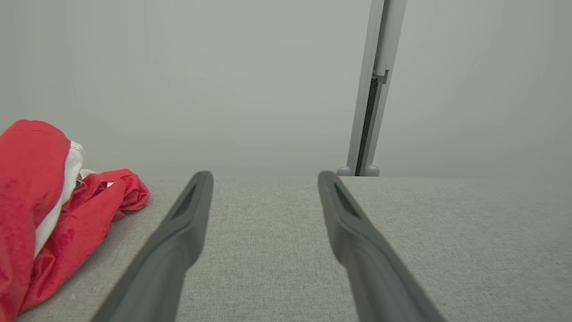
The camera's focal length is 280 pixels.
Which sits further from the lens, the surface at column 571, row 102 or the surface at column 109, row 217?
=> I think the surface at column 571, row 102.
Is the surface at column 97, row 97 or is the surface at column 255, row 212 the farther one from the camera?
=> The surface at column 97, row 97 is more distant.
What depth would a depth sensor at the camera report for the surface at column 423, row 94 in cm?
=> It's roughly 73.3 centimetres from the lens.
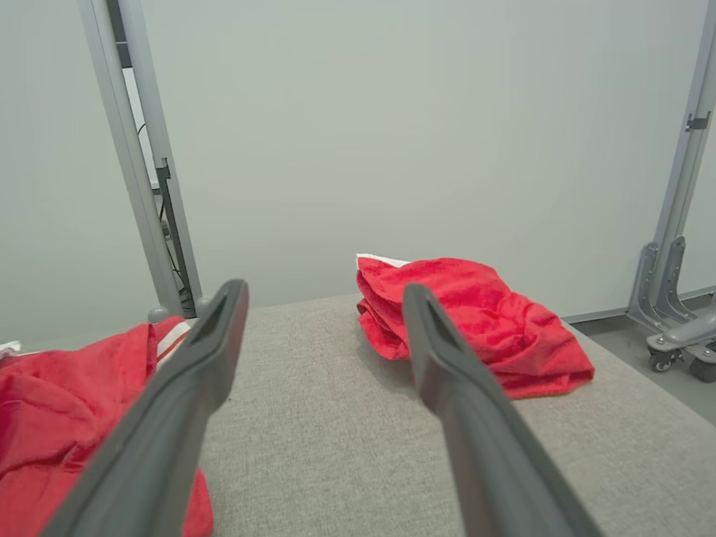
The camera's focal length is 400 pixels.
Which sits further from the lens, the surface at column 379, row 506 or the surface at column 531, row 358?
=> I think the surface at column 531, row 358.
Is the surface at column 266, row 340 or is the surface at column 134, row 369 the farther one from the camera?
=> The surface at column 266, row 340 is more distant.
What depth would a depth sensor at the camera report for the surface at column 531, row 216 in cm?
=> It's roughly 80.2 centimetres from the lens.
